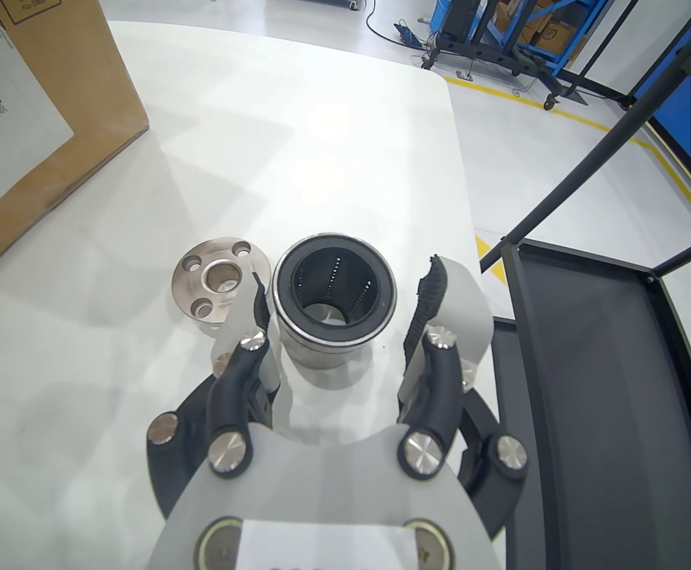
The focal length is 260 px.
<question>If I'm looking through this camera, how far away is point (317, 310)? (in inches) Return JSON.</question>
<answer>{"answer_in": 5.5}</answer>
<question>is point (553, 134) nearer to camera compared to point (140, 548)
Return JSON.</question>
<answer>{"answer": false}</answer>
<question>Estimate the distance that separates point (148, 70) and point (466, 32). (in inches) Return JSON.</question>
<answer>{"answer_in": 93.3}</answer>
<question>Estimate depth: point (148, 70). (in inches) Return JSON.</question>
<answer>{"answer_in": 11.3}</answer>
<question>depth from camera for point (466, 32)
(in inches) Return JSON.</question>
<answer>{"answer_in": 65.9}</answer>
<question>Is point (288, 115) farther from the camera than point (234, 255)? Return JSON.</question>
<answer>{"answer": true}</answer>
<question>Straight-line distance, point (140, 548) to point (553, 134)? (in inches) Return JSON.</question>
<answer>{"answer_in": 96.0}</answer>
